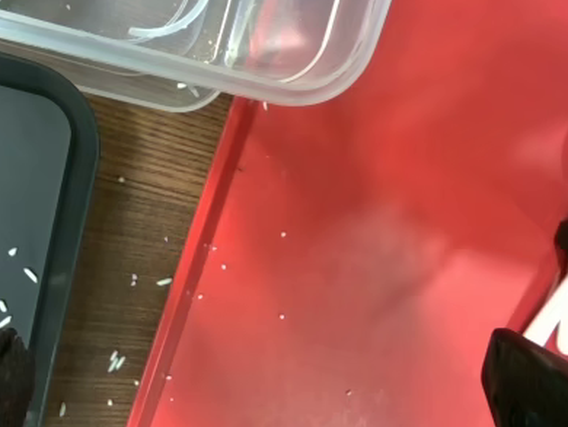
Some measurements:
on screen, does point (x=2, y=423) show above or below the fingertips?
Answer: below
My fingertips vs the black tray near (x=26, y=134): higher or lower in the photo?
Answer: lower
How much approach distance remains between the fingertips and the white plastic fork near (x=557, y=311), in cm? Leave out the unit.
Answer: 15.1
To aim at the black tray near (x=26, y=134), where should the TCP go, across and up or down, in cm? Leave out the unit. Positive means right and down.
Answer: [-8.8, -1.1]
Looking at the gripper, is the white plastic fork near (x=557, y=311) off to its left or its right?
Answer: right
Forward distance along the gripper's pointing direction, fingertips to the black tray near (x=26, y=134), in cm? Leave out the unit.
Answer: 9.9
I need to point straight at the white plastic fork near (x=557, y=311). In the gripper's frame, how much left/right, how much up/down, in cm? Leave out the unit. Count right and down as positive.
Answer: [18.1, 12.0]
